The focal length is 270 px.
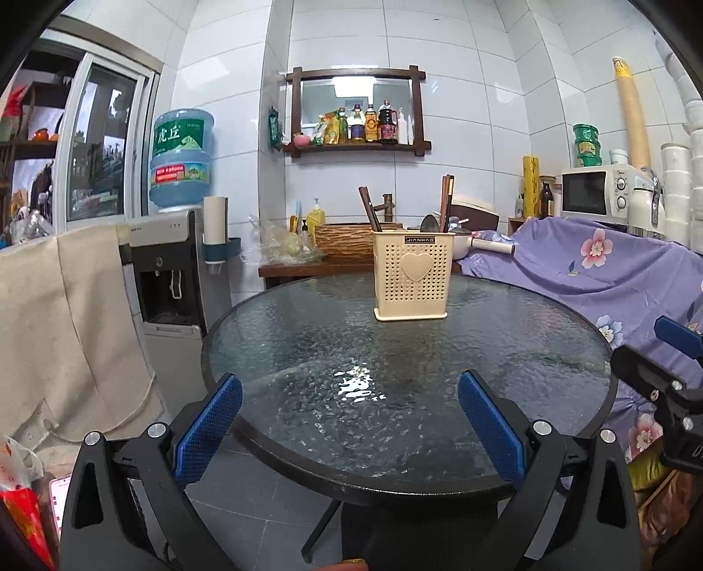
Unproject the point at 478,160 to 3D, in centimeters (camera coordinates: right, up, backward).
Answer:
(73.0, 77.4, -128.7)

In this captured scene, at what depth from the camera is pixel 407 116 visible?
4.059ft

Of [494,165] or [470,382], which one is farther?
[494,165]

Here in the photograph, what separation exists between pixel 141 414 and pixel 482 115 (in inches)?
90.98

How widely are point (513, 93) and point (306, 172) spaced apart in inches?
56.82

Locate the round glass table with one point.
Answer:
[307,352]

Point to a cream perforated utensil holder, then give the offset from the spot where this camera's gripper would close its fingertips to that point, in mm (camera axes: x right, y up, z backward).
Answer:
(413, 276), offset (107, 68, -324)

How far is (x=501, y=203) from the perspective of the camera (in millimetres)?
1350

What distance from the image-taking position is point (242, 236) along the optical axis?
1046 mm

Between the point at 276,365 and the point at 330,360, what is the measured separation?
73 mm

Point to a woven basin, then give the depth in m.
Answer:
(347, 240), 1.022 m

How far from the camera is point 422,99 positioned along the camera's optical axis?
3.916 feet

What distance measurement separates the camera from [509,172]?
4.236ft

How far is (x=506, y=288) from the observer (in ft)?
2.211

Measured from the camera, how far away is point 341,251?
105.7 cm

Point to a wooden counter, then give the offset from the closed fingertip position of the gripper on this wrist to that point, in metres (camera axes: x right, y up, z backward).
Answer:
(307,269), offset (-0.166, 0.135, -0.890)

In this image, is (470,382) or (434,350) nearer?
(470,382)

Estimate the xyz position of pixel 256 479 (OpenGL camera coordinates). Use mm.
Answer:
(-357, -693, -795)

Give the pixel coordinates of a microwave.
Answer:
(597, 196)

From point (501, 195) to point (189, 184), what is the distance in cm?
159.1

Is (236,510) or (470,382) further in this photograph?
(236,510)

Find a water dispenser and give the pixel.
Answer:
[175, 246]

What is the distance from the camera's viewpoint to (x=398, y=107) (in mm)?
1225
